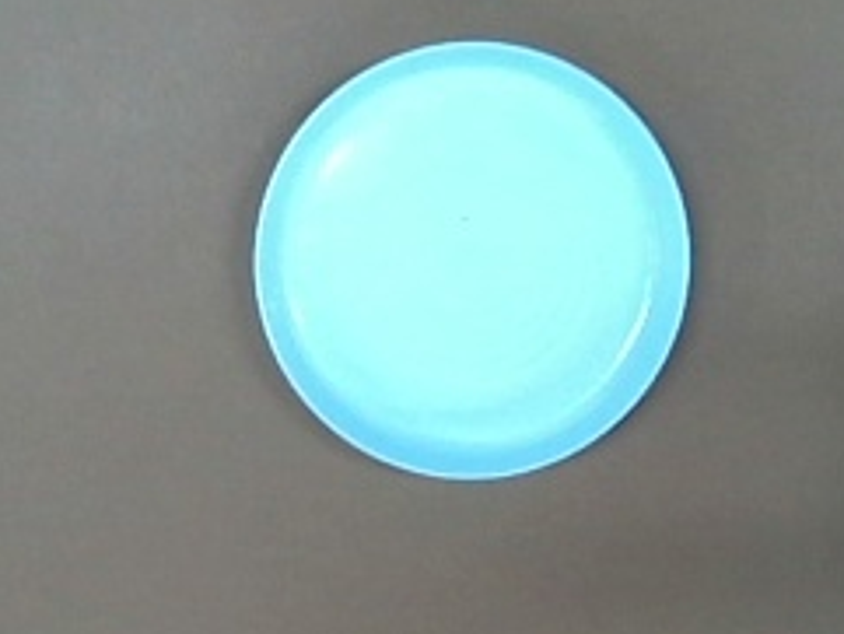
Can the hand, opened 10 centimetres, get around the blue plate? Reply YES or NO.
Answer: NO
